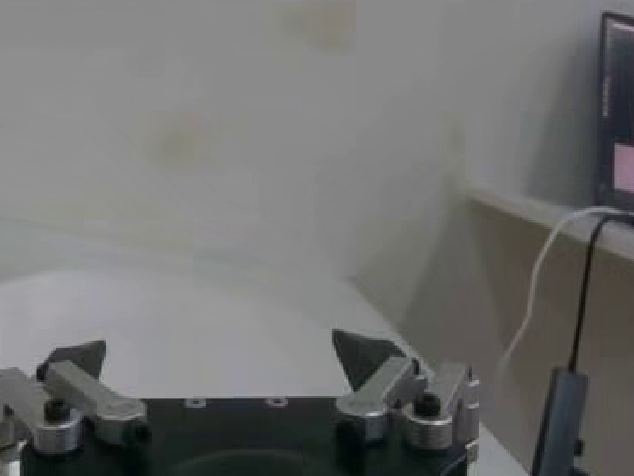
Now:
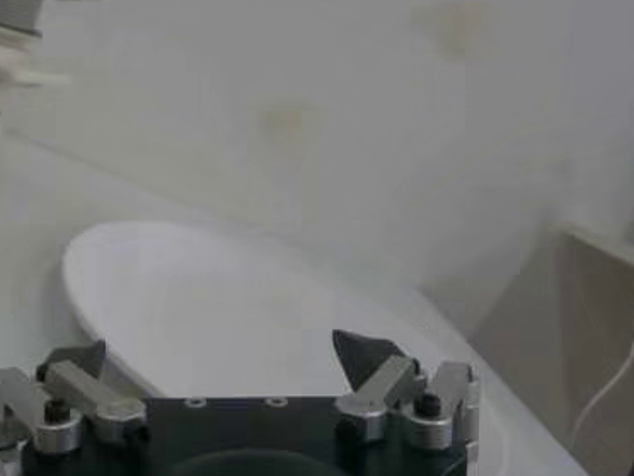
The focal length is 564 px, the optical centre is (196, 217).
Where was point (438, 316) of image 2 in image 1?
[360, 302]
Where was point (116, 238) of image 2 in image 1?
[4, 298]
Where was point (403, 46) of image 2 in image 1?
[277, 53]
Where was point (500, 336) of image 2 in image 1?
[432, 307]
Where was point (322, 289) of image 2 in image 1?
[229, 303]
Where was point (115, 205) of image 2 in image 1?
[20, 260]
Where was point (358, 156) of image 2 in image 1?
[258, 163]
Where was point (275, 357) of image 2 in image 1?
[169, 385]
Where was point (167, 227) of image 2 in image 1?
[62, 275]
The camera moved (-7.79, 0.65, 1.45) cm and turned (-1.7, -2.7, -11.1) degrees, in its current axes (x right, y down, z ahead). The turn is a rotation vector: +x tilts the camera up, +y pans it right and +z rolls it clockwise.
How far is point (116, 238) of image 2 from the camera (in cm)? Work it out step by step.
In image 1: (4, 298)
Lens distortion: small
Corrected for the turn = (4, 298) rotated by (1.7, 2.7, 11.1) degrees = (23, 245)
Shift in x = 23 − 116 = -93 px
Pixels from centre = 23 − 196 = -173 px
Depth = (focal length × move right − pixels from centre × move ahead) / shift = (564 × (-7.79) − (-173) × 1.45) / (-93) = (-4393.56 − (-250.85)) / (-93) = -4142.71 / (-93) = 44.5 cm
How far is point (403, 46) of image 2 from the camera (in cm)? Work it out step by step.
In image 1: (277, 53)
Lens distortion: small
Corrected for the turn = (277, 53) rotated by (1.7, 2.7, 11.1) degrees = (337, 55)
Shift in x = 337 − 403 = -66 px
Pixels from centre = 337 − 196 = 141 px
Depth = (focal length × move right − pixels from centre × move ahead) / shift = (564 × (-7.79) − 141 × 1.45) / (-66) = (-4393.56 − 204.45) / (-66) = -4598.01 / (-66) = 69.7 cm
